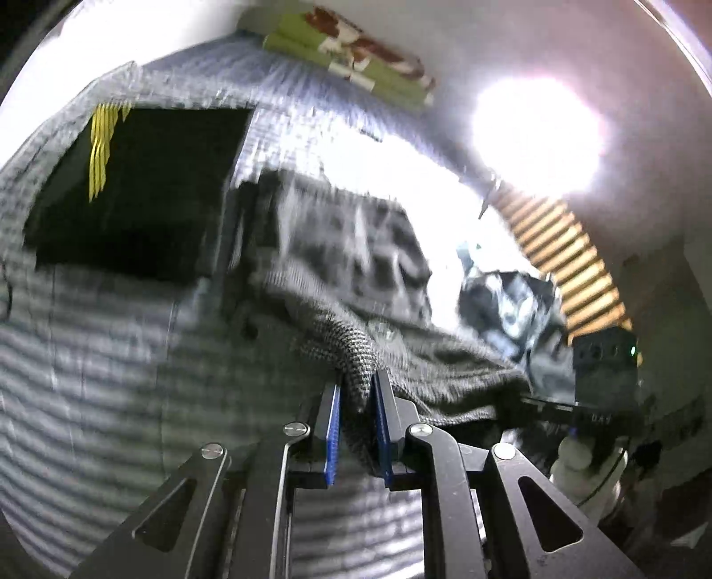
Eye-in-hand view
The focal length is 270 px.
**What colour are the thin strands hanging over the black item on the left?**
Yellow

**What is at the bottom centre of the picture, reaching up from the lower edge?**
A robotic gripper

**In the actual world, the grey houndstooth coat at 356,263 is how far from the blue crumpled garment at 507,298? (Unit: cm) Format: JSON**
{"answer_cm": 37.2}

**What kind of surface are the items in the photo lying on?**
They are lying on a bed with patterned, striped-looking bedding.

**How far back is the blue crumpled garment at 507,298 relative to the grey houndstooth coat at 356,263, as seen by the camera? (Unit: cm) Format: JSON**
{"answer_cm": 16.8}

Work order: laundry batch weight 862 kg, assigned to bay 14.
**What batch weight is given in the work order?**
The batch weight given is 862 kg.

